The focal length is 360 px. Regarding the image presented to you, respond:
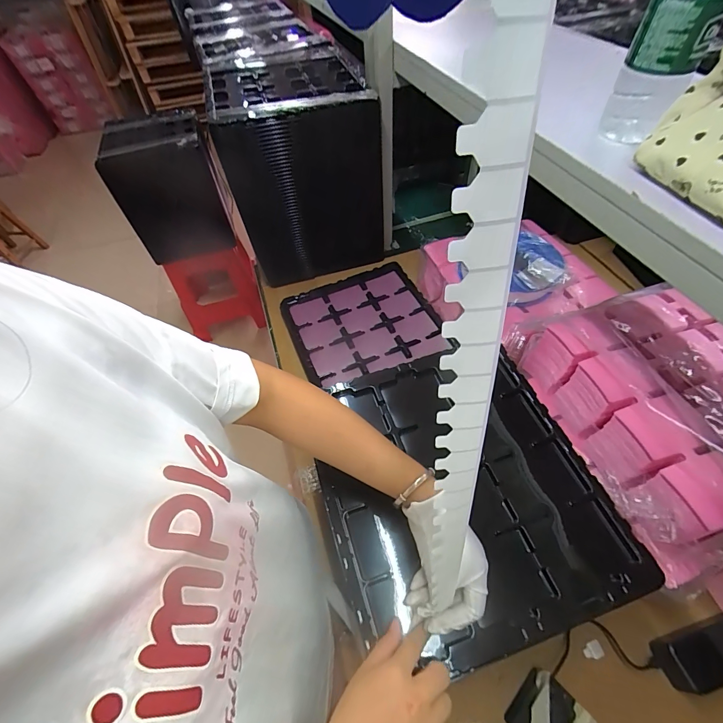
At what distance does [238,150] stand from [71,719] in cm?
78.5

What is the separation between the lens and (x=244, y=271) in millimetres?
1601

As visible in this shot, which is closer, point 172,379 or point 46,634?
point 46,634

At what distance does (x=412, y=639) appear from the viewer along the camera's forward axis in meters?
0.373

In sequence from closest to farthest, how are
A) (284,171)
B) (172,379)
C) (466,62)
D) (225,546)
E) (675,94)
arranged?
(225,546)
(172,379)
(675,94)
(466,62)
(284,171)

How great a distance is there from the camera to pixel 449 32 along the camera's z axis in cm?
52.0

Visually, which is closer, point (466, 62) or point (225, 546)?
point (225, 546)

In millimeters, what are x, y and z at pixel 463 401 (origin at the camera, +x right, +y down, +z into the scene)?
(90, 36, 318)

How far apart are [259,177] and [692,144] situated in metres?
0.683

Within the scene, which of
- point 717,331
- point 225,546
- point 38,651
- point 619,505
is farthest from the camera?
point 717,331

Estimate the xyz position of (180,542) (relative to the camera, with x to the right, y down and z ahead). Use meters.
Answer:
(-0.113, 0.113, 0.225)

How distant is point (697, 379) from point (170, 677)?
0.642 m

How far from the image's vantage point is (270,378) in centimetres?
40.6

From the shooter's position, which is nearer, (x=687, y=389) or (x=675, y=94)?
(x=675, y=94)

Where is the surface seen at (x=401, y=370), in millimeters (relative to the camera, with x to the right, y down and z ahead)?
(63, 14, 566)

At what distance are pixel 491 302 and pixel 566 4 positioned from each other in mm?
1296

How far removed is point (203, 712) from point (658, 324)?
2.217 feet

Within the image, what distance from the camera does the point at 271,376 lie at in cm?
40.8

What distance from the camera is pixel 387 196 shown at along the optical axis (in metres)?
0.919

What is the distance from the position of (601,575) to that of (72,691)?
0.482 meters

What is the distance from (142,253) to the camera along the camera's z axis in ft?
4.283

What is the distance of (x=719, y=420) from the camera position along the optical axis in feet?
1.473

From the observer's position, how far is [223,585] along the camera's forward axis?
249 millimetres
